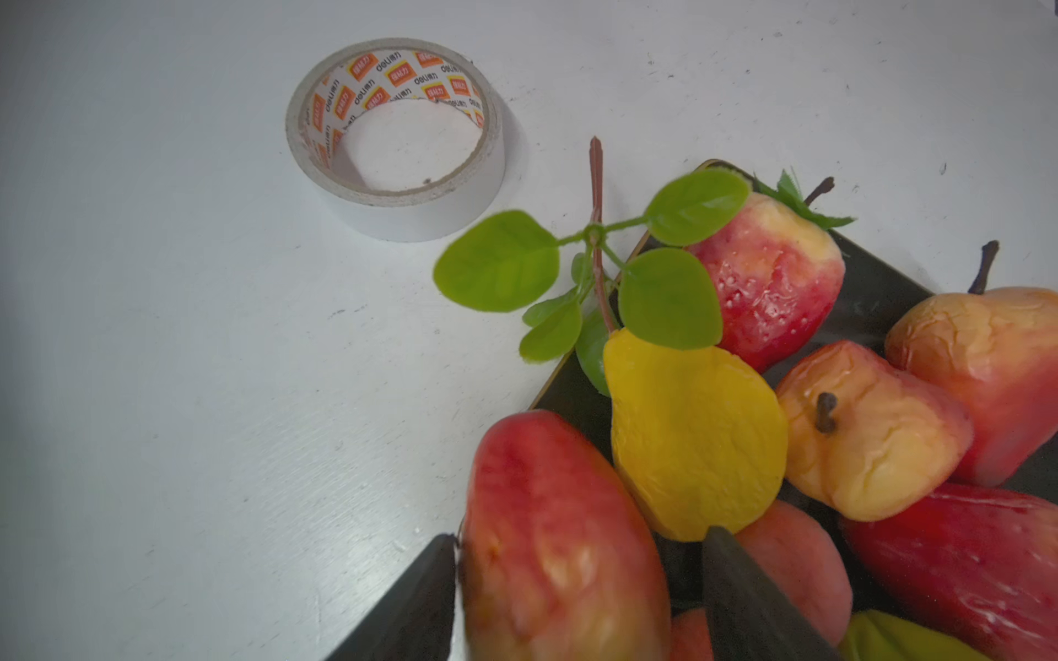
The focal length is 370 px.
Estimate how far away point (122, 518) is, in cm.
13.5
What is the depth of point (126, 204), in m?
0.174
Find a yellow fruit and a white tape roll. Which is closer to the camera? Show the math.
Yellow fruit: pixel (700, 421), depth ≈ 10.7 cm
White tape roll: pixel (380, 72), depth ≈ 18.6 cm
Depths: 10.7 < 18.6
Answer: yellow fruit
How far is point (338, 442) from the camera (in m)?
0.150
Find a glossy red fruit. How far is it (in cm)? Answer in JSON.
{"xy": [964, 556], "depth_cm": 11.5}
